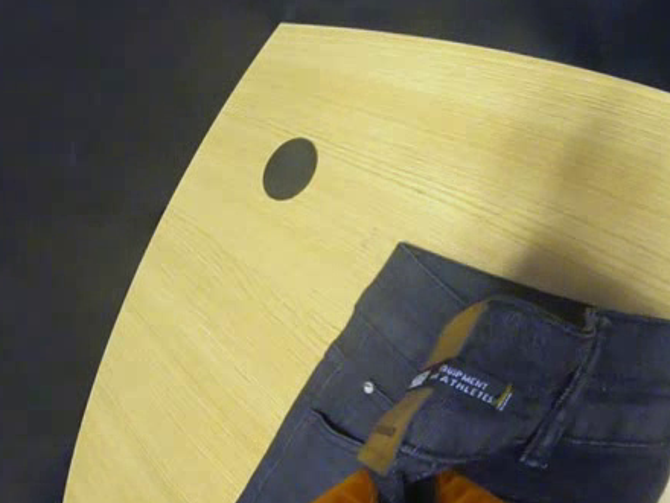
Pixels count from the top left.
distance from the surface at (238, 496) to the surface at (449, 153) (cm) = 29.5
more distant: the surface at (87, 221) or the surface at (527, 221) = surface at (87, 221)
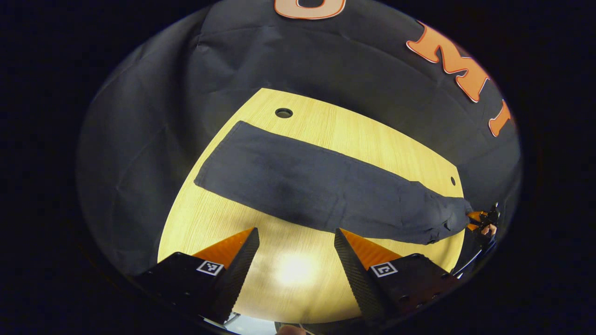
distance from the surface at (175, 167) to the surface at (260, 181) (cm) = 63.2
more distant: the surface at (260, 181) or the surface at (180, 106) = surface at (180, 106)
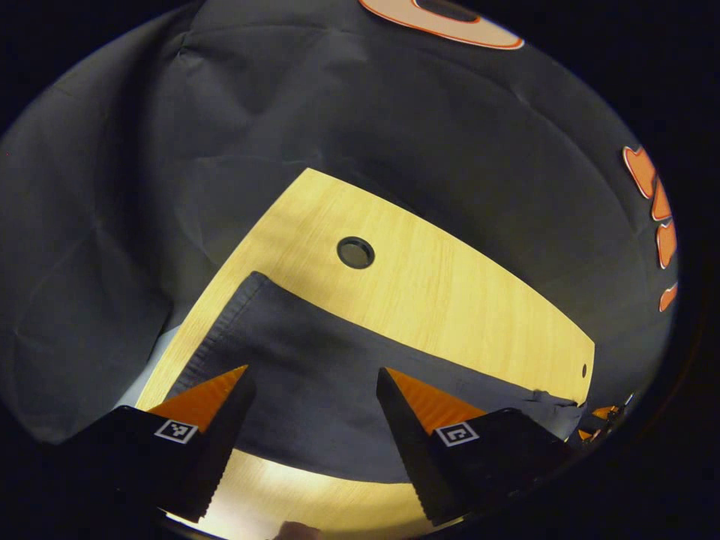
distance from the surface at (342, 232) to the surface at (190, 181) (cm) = 44.5
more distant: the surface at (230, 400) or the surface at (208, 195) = surface at (208, 195)
